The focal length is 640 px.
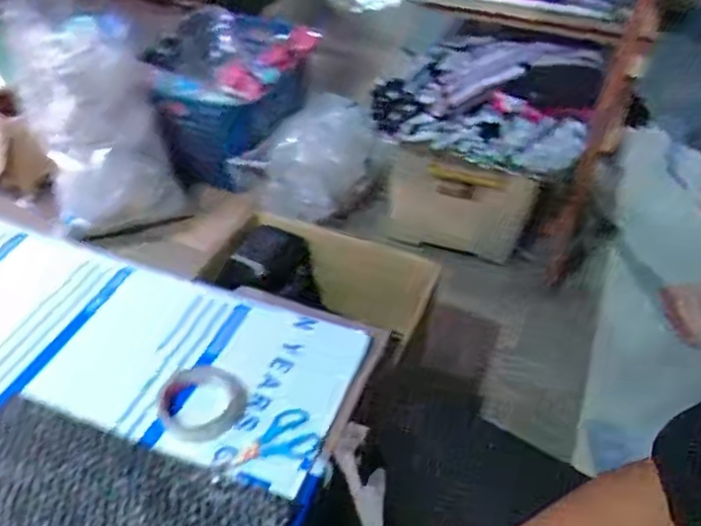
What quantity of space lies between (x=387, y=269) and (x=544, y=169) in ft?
1.569

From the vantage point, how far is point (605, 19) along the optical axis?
119.1cm

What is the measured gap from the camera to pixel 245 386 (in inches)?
29.15

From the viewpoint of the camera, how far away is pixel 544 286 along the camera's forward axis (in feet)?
5.647

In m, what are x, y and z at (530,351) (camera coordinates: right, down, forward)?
(0.402, 0.197, 1.437)

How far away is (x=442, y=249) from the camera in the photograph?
1650 millimetres

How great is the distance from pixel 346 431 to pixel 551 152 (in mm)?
811

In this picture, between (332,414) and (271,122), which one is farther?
(271,122)

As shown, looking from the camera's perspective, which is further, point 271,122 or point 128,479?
point 271,122

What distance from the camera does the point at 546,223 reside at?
1.623 metres

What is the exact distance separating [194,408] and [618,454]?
99.6 cm

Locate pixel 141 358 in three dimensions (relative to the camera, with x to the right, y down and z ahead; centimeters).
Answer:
(-27.5, 12.6, 84.8)

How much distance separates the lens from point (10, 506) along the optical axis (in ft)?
2.067

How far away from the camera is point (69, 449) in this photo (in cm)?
67.5

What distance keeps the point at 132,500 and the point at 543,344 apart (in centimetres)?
104.6

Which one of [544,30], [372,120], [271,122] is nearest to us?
[544,30]

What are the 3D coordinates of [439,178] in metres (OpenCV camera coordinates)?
(0.206, -0.195, 1.483)

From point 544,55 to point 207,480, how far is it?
99.9 cm

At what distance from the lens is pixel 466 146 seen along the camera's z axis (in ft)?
4.444

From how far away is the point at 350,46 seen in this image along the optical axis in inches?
106.54

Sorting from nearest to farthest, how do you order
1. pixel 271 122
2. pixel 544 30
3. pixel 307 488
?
pixel 307 488 < pixel 544 30 < pixel 271 122

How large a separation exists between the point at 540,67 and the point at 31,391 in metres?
1.012

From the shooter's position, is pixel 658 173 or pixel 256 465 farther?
pixel 658 173
